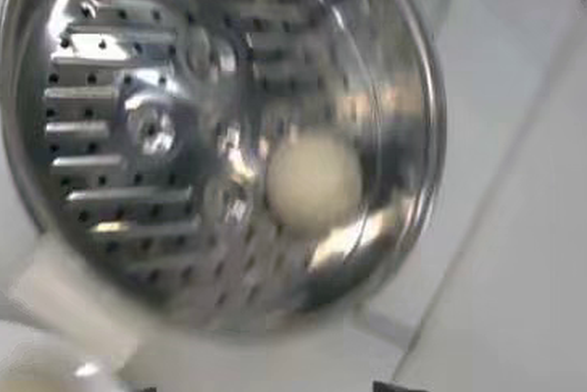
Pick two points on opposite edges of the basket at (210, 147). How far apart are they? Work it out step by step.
Real size ≈ 28.4 cm
Edges: (10, 166), (442, 166)
Apparent size = 442 − 10 = 432 px
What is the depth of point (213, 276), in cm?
39.4
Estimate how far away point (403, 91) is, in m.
0.40
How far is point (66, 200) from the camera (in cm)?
35.6
